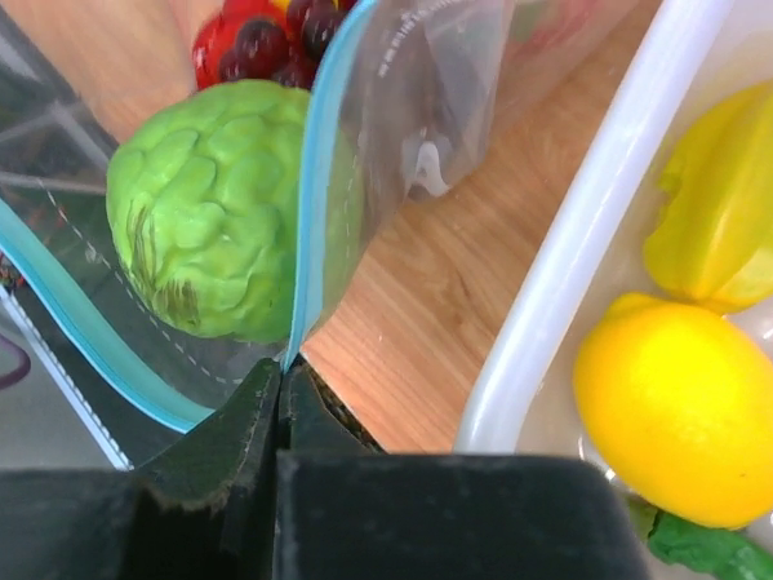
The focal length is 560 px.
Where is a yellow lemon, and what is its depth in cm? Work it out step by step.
Pixel: (684, 401)
Edge pixels: (628, 484), (748, 337)
Size in the image = √((748 - 628)² + (484 - 337)²) = 190 px
Real size ≈ 6.7 cm
Depth = focal length × real size / size in the image = 560 × 6.7 / 190 = 19.7 cm
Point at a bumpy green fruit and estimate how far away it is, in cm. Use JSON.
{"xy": [205, 167], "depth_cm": 14.2}
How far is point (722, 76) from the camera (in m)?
0.245
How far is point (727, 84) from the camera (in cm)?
24.4
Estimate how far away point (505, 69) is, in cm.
27.9
